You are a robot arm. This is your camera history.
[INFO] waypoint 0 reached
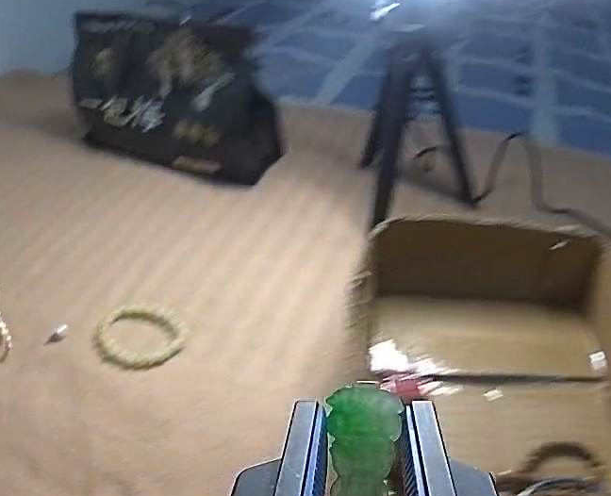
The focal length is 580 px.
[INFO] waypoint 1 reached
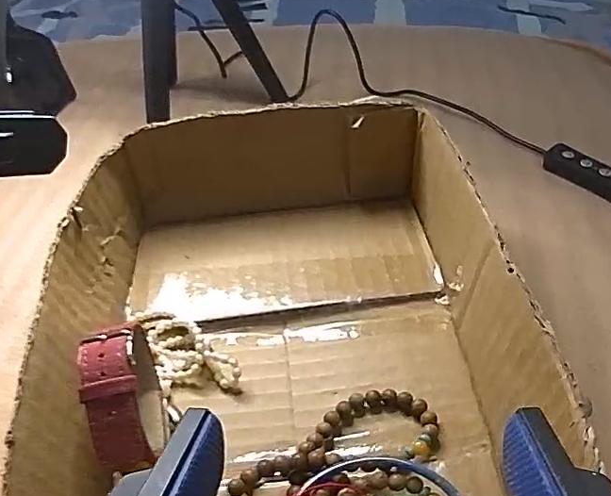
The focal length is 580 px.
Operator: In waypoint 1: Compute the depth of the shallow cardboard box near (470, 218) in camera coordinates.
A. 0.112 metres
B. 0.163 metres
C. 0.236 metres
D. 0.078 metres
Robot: C
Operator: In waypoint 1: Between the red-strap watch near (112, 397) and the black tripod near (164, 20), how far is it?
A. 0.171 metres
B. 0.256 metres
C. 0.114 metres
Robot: B
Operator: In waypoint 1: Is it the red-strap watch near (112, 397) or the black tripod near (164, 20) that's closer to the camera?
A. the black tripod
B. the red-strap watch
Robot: B
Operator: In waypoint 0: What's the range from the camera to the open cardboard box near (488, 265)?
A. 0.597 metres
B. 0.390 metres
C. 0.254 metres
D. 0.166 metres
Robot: B
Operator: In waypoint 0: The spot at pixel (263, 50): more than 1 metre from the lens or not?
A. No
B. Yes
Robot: A
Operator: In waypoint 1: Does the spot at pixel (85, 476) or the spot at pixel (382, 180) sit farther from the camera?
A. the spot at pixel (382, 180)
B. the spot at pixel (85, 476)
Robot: A
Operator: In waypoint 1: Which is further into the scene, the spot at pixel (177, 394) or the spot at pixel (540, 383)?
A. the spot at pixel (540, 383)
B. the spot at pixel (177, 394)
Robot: B
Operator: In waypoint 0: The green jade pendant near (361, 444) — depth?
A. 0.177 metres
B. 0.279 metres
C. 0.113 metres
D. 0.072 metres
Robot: C
